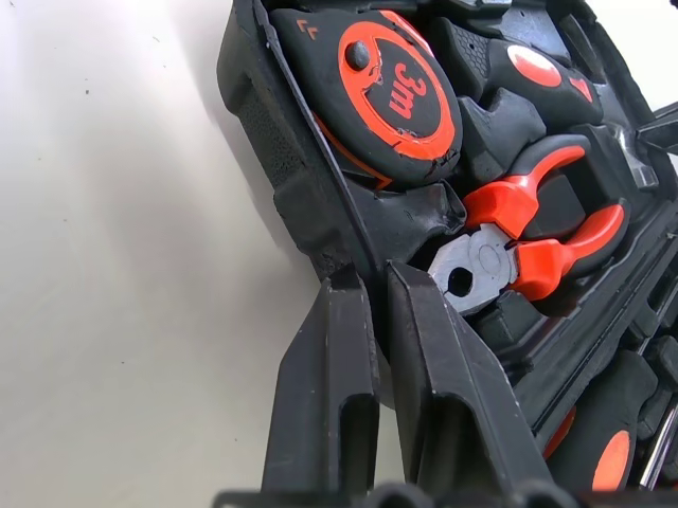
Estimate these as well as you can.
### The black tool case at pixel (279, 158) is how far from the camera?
0.103m from the camera.

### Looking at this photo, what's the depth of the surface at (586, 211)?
I'd estimate 0.177m.

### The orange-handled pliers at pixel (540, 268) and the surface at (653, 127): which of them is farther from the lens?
The more distant is the surface at (653, 127).

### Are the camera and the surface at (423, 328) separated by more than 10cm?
no

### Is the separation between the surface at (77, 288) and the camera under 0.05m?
no

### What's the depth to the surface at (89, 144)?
It's 0.111m away.

